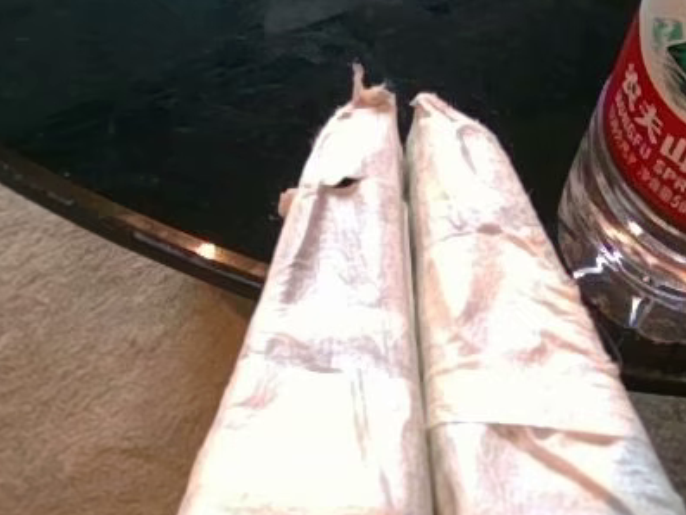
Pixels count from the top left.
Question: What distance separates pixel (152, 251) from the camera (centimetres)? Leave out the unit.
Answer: 32.0

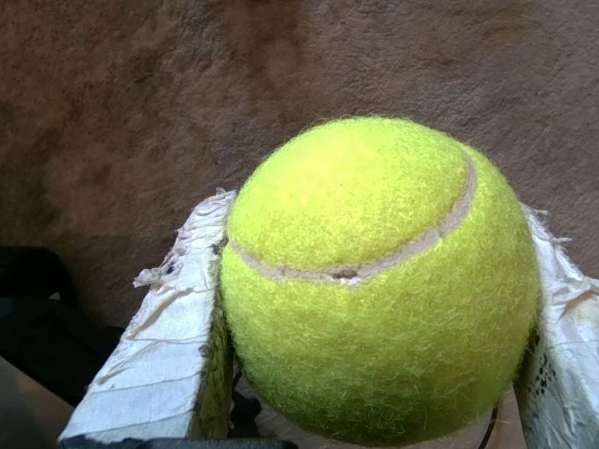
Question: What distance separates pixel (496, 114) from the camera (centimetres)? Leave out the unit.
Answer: 48.1

